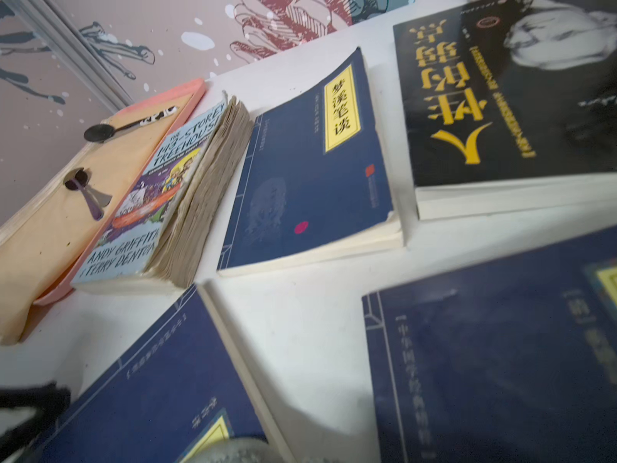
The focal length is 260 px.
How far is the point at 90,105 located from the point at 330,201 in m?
0.695

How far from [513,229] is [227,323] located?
0.535 feet

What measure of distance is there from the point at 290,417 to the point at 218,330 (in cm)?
5.7

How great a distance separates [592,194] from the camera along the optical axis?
0.115m

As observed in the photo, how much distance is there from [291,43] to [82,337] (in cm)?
45.3

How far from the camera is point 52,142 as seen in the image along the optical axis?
0.513 m

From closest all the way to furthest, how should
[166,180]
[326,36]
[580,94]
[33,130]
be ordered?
[580,94]
[166,180]
[326,36]
[33,130]

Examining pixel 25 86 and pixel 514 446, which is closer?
pixel 514 446

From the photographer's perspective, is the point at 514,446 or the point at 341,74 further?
the point at 341,74

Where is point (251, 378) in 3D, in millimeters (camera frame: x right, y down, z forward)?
(-29, 69, 130)

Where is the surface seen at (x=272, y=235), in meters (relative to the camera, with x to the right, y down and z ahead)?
(-0.024, 0.003, 0.169)

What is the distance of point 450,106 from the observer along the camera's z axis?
162mm

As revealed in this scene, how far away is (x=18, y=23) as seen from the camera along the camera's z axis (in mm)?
444

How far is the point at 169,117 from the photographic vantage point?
397 millimetres

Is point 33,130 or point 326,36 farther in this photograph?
point 33,130

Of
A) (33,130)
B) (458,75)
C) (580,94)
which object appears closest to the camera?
(580,94)

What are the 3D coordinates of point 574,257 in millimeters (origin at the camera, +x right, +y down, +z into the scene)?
(99, 9, 102)

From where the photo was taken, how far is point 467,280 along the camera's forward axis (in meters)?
0.113

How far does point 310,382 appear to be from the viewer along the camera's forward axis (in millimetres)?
127

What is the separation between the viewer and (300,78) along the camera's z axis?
0.334 metres

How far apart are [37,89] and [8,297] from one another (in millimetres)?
450

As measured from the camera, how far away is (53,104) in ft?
1.657

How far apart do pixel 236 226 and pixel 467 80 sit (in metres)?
0.181
